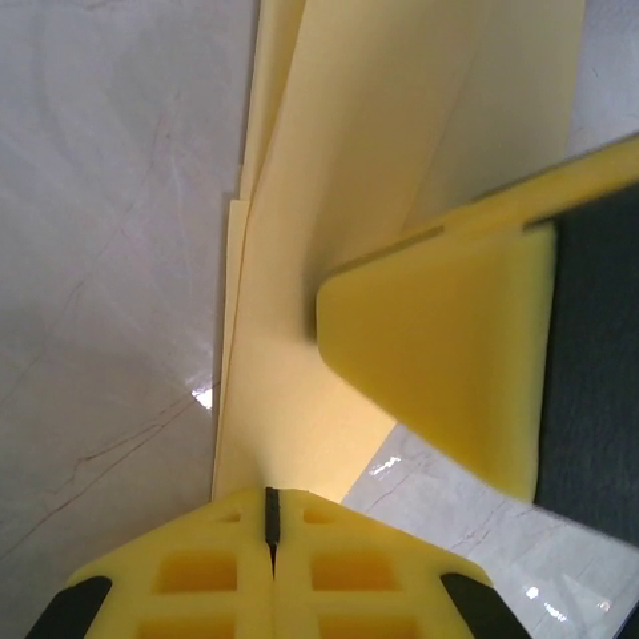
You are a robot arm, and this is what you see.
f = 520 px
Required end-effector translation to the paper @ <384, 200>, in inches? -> right: 0.8; up: 2.0; forward: 1.1
